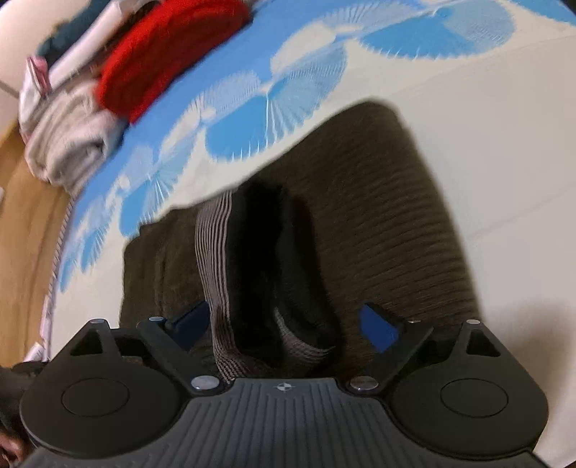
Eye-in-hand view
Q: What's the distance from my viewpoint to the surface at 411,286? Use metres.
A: Roughly 0.150 m.
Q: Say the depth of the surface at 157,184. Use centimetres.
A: Roughly 48.3 cm.
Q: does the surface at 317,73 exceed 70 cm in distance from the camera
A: No.
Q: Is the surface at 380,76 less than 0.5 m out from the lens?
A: Yes.
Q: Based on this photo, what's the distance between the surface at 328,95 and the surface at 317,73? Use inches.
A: Roughly 2.6 in.
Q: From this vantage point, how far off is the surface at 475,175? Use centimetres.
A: Roughly 17.6 cm.
